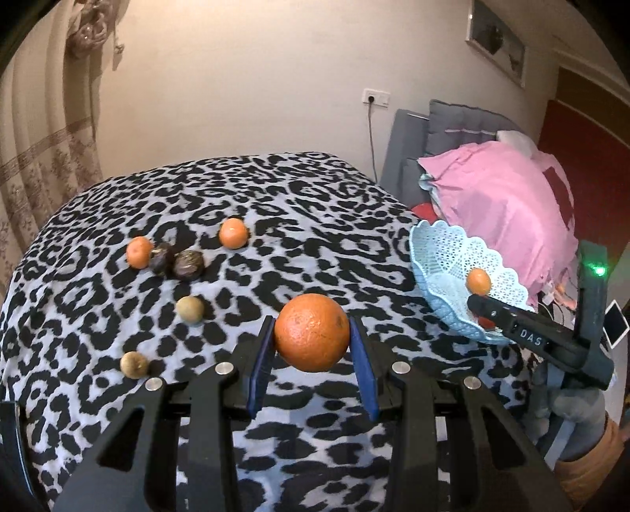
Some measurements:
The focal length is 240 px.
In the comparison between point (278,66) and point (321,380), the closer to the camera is point (321,380).
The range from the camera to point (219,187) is 42 centimetres.
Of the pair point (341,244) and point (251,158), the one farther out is point (251,158).
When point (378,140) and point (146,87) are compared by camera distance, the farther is point (378,140).
